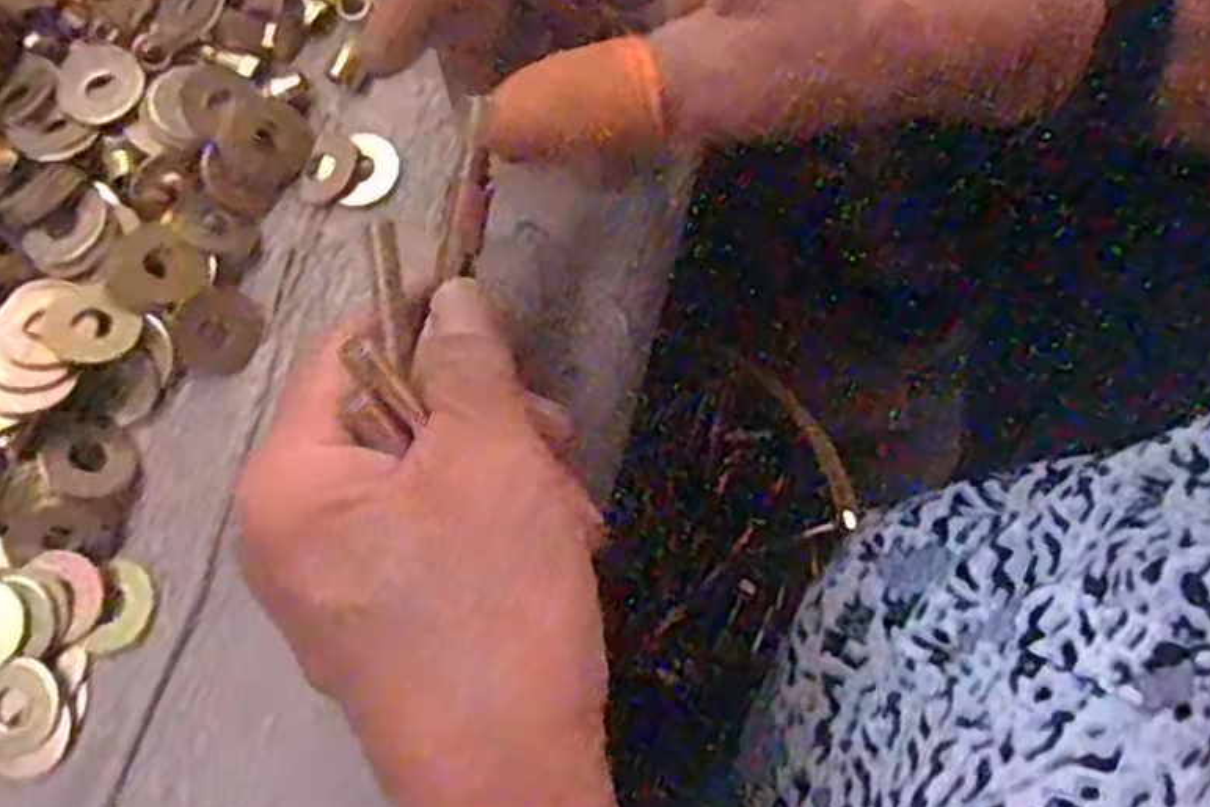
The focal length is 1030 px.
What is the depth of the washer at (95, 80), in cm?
26.8
